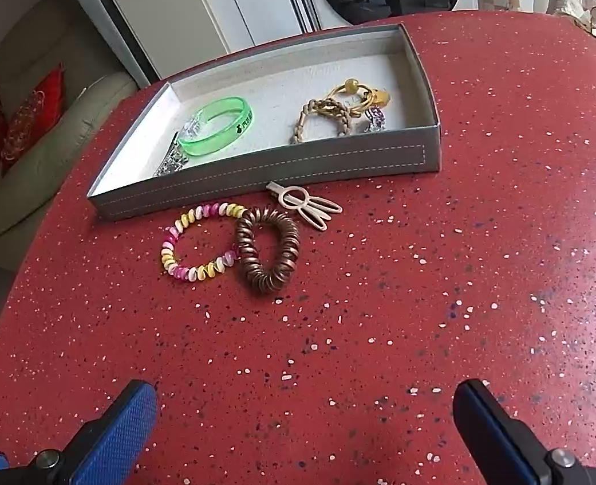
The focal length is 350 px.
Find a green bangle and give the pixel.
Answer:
(216, 126)

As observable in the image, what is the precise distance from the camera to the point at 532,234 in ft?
0.555

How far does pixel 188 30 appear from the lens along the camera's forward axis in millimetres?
905

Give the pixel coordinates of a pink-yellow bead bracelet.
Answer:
(198,241)

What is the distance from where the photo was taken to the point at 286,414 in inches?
6.04

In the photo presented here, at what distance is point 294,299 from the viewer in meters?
0.192

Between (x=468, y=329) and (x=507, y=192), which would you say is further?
(x=507, y=192)

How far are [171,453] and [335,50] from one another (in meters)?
0.396

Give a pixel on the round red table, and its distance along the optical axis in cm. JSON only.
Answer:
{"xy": [541, 235], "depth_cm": 16.7}

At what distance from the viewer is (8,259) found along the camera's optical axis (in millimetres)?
1097

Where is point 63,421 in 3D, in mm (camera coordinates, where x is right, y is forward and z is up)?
(-171, 188, -122)

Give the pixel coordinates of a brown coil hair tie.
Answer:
(268, 249)

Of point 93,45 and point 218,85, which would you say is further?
point 93,45

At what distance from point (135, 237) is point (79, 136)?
0.786 metres

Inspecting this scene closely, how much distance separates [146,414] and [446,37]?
1.487 ft

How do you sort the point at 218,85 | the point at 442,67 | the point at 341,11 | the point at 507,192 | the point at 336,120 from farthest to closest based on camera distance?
the point at 341,11 > the point at 218,85 > the point at 442,67 > the point at 336,120 > the point at 507,192

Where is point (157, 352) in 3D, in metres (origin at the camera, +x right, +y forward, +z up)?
(-0.087, 0.198, -0.066)

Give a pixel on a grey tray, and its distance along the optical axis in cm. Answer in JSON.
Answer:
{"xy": [268, 166], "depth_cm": 23.2}

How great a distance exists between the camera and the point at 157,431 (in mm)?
166

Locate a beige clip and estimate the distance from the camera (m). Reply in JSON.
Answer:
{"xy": [308, 204], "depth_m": 0.228}

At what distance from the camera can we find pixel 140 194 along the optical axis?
266mm

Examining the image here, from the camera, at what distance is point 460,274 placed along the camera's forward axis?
0.557ft

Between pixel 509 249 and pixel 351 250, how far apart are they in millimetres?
91
